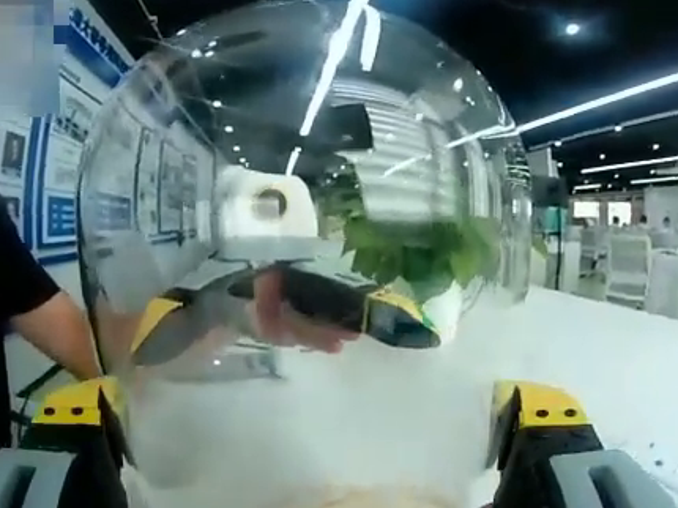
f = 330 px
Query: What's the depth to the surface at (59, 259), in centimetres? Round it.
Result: 155 centimetres
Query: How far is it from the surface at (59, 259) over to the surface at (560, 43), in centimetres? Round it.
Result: 443 centimetres
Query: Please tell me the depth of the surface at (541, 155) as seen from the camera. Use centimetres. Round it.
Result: 396 centimetres
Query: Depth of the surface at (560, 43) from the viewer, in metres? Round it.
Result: 2.16 metres
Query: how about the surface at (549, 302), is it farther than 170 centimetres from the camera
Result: No
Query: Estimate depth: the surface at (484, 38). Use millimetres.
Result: 2469 millimetres
